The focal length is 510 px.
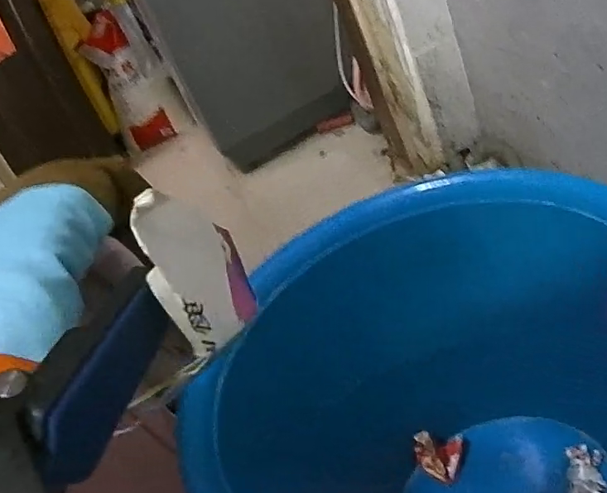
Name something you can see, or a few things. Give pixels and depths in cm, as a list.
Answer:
- white wrapper (189, 266): 11.4 cm
- blue basin (474, 200): 30.9 cm

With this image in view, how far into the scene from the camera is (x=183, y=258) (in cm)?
11.4

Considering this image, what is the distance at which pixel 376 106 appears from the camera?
99.8 centimetres

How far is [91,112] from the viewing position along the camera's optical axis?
1546 mm

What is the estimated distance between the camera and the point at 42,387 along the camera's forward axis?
0.08m

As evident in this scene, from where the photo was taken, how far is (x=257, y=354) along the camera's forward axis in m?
0.31

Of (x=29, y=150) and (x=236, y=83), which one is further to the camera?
(x=236, y=83)

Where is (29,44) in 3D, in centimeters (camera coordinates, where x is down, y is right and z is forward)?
(-55.3, -86.4, 130.7)

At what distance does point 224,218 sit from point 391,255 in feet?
2.97

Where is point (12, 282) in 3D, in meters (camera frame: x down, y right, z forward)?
(0.023, -0.131, 0.204)

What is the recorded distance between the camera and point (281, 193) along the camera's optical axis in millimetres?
1186

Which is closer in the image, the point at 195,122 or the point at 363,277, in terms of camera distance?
the point at 363,277

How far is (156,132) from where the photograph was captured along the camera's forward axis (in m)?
1.65

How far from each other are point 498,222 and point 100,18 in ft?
5.17

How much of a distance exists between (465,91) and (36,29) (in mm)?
1272

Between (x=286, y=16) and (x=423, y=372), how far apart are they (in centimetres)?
94.0

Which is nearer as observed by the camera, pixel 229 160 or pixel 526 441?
pixel 526 441

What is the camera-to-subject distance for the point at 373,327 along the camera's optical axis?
0.37 metres
